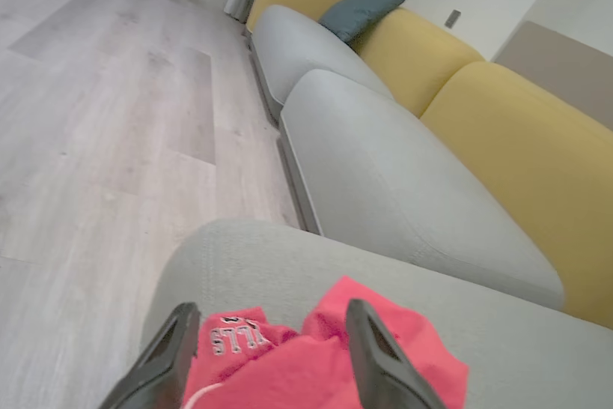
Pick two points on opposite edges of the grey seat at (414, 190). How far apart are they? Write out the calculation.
Real size ~ 91.5 cm
Opposite edges: (283, 134), (531, 241)
Apparent size = sqrt((531 - 283)**2 + (241 - 134)**2) = 270 px
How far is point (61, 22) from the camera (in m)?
1.627
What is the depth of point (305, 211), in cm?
119.1
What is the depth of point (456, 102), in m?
1.550
